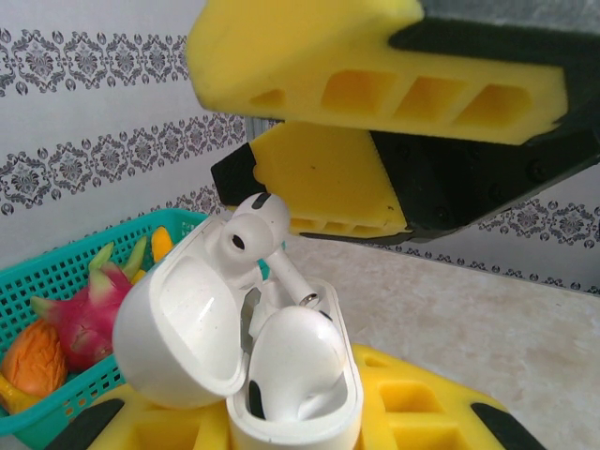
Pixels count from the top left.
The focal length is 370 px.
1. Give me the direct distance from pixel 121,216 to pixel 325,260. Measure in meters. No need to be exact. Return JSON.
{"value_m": 0.35}
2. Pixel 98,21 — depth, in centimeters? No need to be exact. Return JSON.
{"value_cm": 50}
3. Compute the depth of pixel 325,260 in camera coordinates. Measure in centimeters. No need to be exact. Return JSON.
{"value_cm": 65}
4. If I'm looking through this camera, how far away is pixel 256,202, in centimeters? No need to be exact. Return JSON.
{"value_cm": 9}
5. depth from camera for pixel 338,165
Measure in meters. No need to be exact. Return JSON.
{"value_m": 0.12}
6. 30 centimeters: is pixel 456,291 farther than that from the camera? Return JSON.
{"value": true}
